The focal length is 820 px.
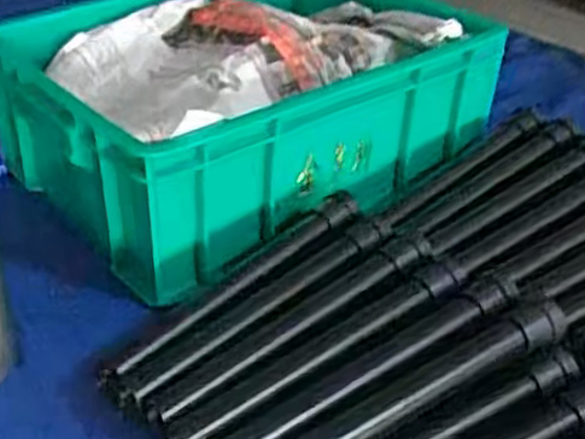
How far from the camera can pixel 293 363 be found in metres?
0.531

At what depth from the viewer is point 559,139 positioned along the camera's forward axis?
2.516 feet

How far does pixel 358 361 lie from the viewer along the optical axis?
0.532 meters

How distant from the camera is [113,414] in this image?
504 millimetres

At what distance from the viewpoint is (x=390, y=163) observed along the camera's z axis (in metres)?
0.748

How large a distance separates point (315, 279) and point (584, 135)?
325 mm

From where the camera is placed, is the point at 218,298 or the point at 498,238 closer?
the point at 218,298

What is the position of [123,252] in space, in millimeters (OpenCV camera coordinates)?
(-137, 27, 654)

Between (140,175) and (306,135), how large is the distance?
0.147 metres

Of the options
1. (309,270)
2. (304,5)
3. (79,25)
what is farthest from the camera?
(304,5)

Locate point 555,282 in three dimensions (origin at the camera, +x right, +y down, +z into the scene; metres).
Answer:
(0.190, 0.046, 0.610)

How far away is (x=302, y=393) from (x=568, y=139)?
1.308 ft

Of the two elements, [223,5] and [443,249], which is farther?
[223,5]

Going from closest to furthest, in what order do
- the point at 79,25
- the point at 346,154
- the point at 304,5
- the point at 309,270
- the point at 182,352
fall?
the point at 182,352
the point at 309,270
the point at 346,154
the point at 79,25
the point at 304,5

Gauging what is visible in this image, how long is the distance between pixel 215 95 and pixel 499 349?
11.37 inches

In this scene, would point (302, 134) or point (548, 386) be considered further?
point (302, 134)

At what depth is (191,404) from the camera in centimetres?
50.3

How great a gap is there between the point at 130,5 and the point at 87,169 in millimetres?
235

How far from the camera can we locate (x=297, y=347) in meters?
0.541

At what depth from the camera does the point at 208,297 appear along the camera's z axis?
587mm

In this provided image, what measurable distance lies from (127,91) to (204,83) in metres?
0.121

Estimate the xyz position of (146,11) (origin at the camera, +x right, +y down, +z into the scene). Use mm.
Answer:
(-141, -201, 780)

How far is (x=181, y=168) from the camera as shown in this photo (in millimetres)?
575
